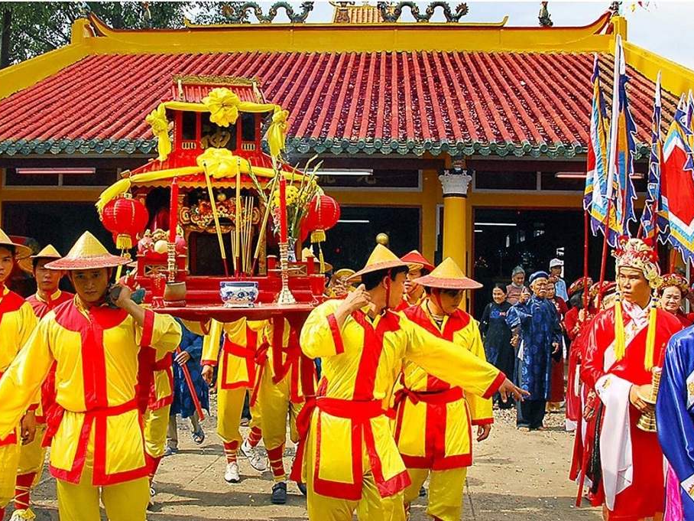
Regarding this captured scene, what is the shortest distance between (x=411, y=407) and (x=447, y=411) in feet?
0.74

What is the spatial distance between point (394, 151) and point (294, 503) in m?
4.90

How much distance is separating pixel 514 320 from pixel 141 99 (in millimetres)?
6657

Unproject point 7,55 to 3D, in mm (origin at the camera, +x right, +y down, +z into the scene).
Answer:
(-8374, -5051, 19914)

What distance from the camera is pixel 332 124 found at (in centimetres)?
1051

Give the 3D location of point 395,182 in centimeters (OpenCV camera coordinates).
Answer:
(69, -111, 1137)

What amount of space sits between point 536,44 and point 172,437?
9942 mm

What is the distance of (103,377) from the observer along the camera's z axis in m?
3.91

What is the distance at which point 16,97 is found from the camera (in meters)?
12.8

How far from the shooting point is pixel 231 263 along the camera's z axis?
6.37 metres

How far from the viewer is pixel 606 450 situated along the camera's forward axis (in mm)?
4686

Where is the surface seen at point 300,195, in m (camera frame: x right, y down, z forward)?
(-0.34, -0.48, 5.98)

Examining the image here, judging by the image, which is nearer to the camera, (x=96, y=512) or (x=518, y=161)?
(x=96, y=512)

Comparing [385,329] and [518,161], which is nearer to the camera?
[385,329]

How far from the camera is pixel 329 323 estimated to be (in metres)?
3.83

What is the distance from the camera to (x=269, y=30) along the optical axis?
580 inches

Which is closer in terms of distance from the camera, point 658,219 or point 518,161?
point 658,219

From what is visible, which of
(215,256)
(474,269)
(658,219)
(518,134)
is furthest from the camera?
(474,269)

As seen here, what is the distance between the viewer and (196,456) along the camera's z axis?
25.5 feet

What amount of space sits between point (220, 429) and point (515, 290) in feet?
16.2

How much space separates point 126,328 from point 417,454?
1.92 m

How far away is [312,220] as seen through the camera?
21.1 ft

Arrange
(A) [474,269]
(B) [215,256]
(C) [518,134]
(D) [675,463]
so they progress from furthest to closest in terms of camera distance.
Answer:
(A) [474,269] → (C) [518,134] → (B) [215,256] → (D) [675,463]
